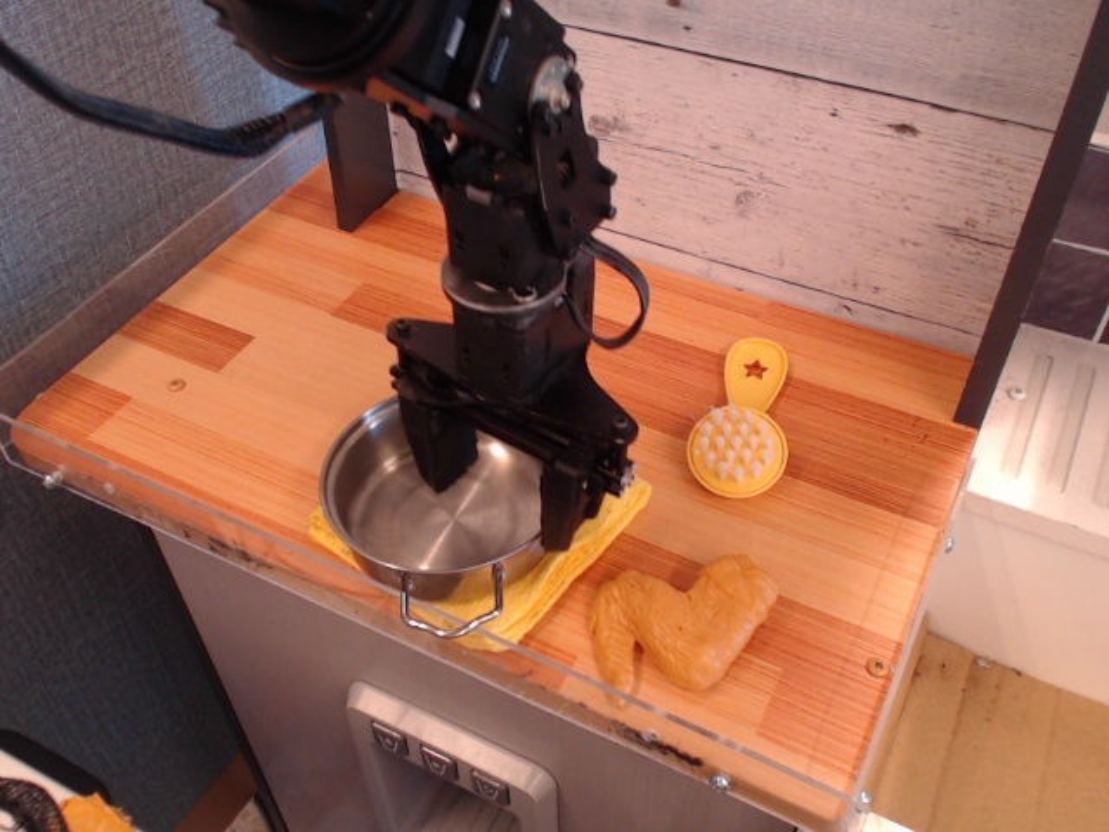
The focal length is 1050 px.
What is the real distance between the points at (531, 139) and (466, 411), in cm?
12.6
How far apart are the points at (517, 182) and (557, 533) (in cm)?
13.1
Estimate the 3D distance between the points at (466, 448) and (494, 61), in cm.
19.3
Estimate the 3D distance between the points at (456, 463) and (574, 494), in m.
0.073
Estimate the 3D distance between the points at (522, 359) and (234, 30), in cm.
13.6
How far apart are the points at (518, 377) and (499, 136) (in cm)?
9.6
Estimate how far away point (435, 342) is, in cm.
37.5
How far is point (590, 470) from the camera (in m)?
0.354
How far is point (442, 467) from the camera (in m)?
0.404
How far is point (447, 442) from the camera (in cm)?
39.9
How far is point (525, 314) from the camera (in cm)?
32.0
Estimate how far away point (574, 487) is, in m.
0.353
